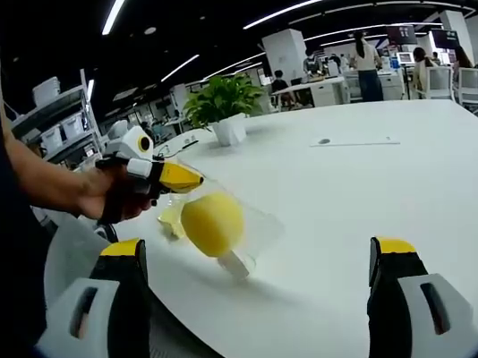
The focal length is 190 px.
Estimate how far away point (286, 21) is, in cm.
424.6
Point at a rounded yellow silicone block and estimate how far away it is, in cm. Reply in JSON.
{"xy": [212, 219], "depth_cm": 18.7}
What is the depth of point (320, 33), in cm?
517.3
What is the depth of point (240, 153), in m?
0.732
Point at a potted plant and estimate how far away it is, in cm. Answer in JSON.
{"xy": [219, 106], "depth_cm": 75.0}
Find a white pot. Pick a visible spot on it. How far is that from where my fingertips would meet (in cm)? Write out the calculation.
Where the fingertips would meet: pixel (273, 235), depth ≈ 12.8 cm
White pot: pixel (230, 130), depth ≈ 83.5 cm
Ahead = object depth - fingertip depth = 83.5 - 12.8 = 70.7 cm
Right of the fingertips ≈ -13.5 cm
Down from the fingertips ≈ -18.2 cm
Total distance = √(ahead² + right² + down²) = √(70.7² + (-13.5)² + (-18.2)²) = 74.2 cm
